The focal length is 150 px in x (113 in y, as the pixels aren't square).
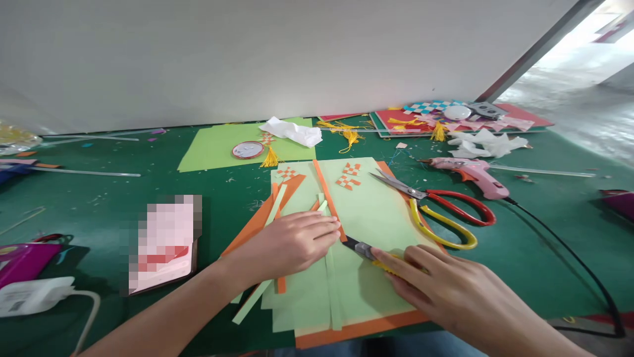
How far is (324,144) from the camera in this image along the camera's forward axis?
38.1 cm

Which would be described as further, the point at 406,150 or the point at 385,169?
the point at 406,150

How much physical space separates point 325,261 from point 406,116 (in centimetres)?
49.2

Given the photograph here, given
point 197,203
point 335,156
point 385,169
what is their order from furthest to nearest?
1. point 335,156
2. point 385,169
3. point 197,203

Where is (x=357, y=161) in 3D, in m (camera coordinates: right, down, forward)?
(0.091, -0.049, 0.333)

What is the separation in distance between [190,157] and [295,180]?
271mm

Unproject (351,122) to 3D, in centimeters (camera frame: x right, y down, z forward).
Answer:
(10.5, -21.7, 44.6)

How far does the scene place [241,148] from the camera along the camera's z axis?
37.2cm

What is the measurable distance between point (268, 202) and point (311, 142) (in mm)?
210

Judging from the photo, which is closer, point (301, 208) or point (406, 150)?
point (301, 208)

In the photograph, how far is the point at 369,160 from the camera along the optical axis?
1.097 feet

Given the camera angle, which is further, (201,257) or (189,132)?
(189,132)

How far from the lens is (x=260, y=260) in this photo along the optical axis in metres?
0.156

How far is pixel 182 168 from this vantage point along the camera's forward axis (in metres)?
0.337

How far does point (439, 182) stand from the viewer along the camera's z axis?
0.290 meters

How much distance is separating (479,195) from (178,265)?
488 millimetres

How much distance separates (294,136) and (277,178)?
0.159 metres

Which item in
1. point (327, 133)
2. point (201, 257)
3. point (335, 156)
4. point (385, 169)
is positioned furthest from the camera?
point (327, 133)

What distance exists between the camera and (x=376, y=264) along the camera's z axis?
195 millimetres

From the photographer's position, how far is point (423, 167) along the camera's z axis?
318 mm

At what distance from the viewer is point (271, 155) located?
0.354 m

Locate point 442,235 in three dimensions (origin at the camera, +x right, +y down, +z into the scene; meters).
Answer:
(0.190, 0.112, 0.229)

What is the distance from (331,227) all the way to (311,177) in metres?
0.137
